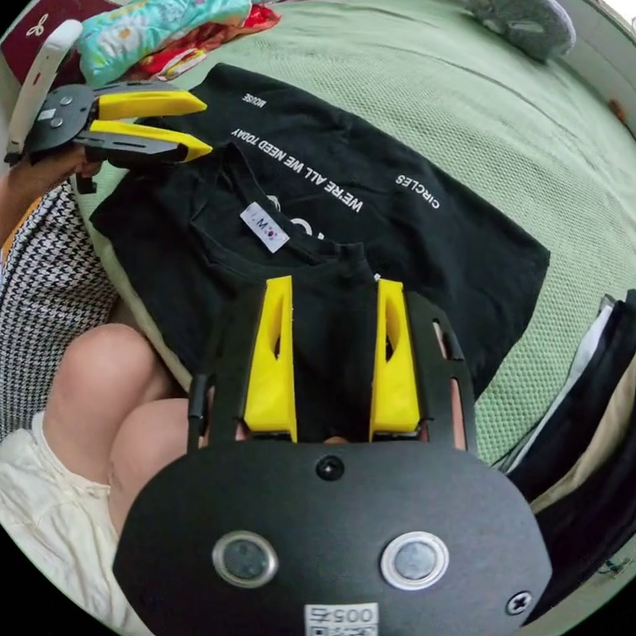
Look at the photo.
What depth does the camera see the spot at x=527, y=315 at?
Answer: I'd estimate 15.6 cm.
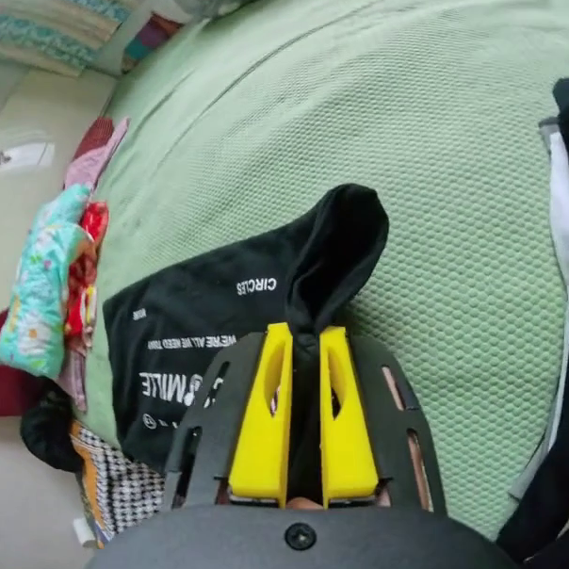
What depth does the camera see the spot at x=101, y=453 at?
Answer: I'd estimate 57.2 cm.
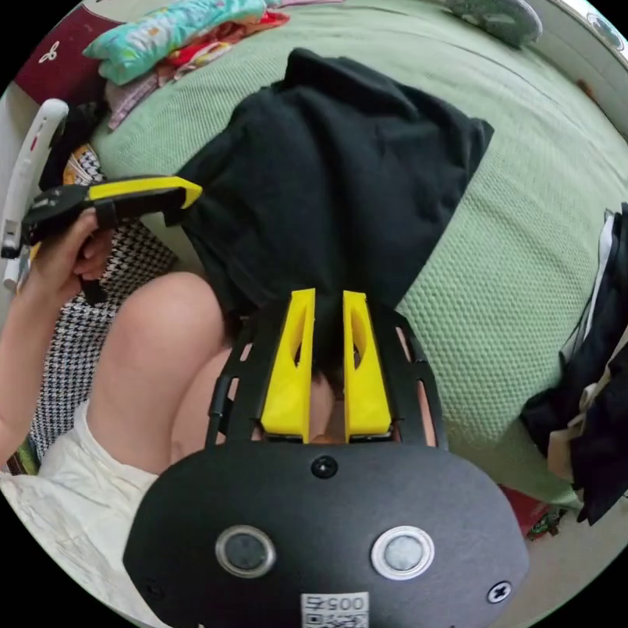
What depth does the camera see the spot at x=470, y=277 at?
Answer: I'd estimate 17.0 cm.
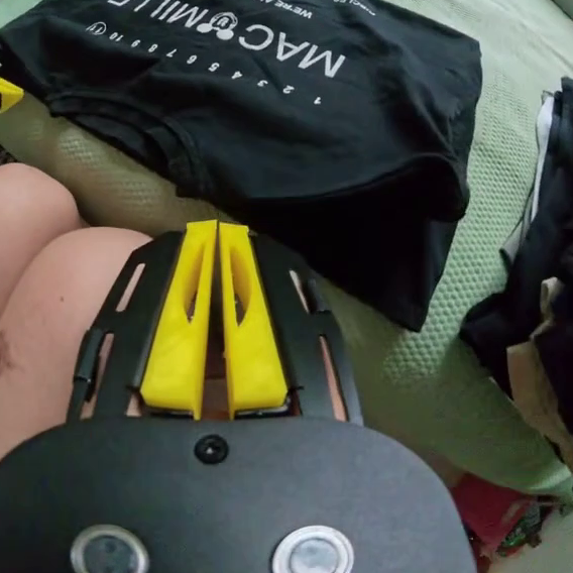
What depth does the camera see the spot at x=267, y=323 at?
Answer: I'd estimate 8.1 cm.
